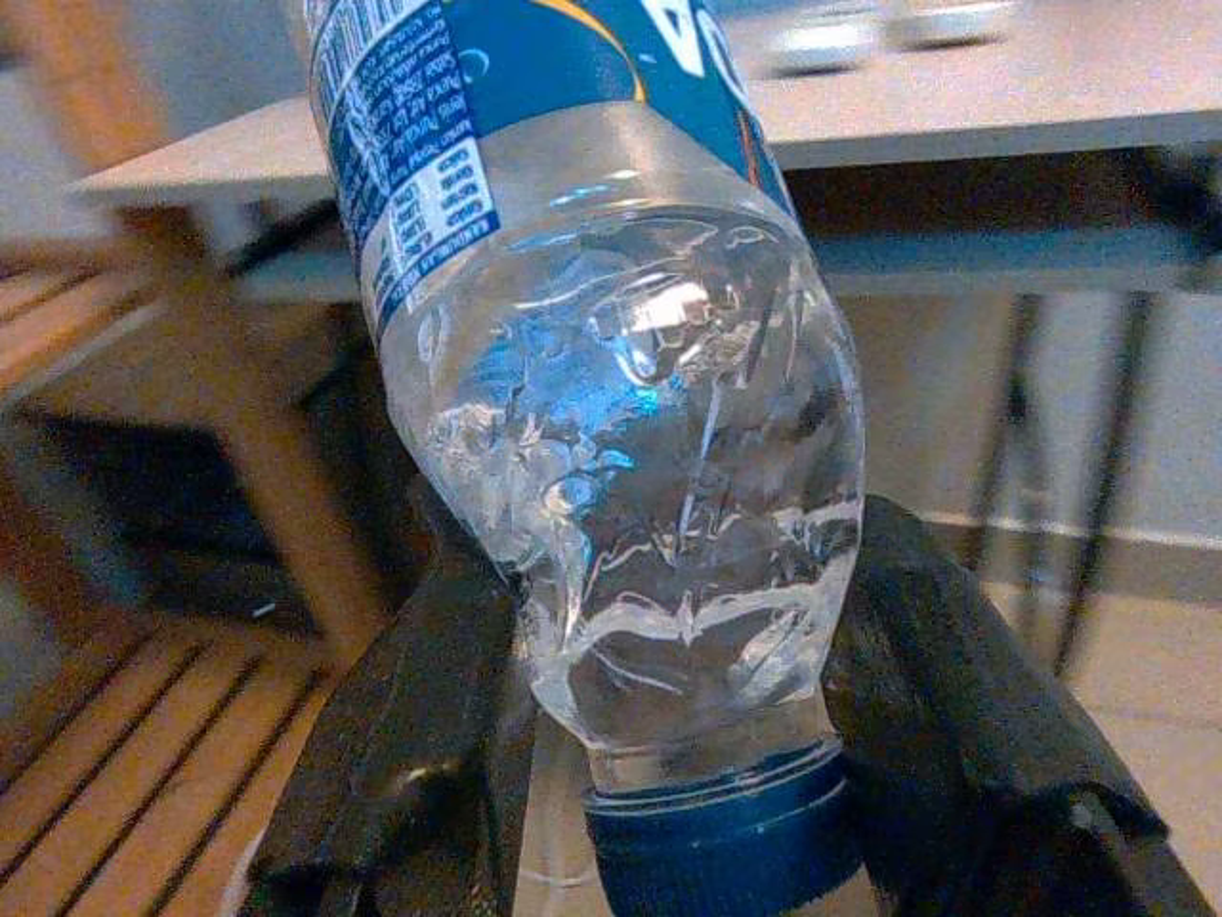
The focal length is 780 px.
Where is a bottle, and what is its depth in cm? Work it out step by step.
Pixel: (613, 342)
Opposite edges: (434, 483), (856, 377)
Span in pixels = sqrt((856 - 434)**2 + (483 - 377)**2) = 435 px
Real span ~ 4.5 cm
Depth = focal length * real span / span in pixels = 780 * 4.5 / 435 = 8.1 cm
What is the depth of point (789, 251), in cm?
8.5
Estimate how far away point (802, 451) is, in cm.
7.6
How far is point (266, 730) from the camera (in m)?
0.746
